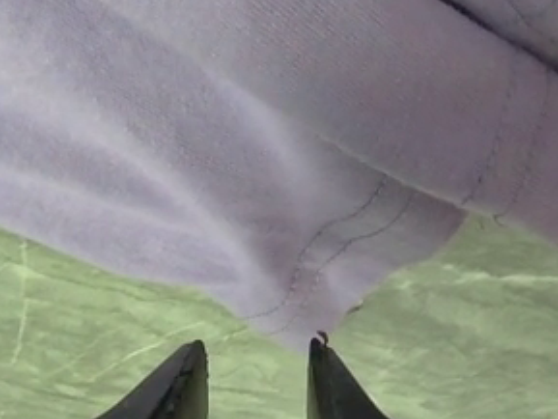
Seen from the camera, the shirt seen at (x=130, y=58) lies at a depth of 13.6 centimetres.
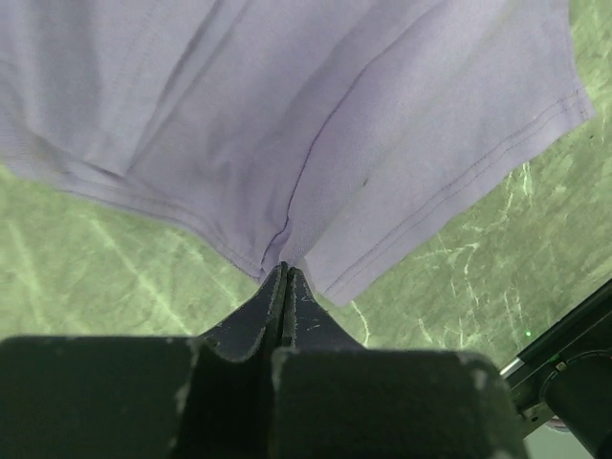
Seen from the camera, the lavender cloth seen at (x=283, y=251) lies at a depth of 21.9 centimetres.
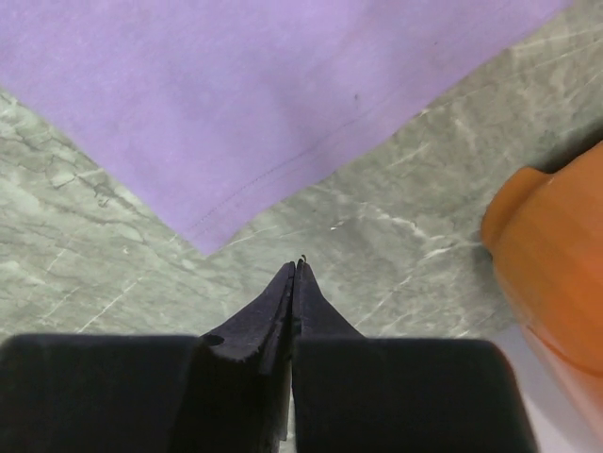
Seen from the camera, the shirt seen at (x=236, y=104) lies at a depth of 17.5 centimetres.
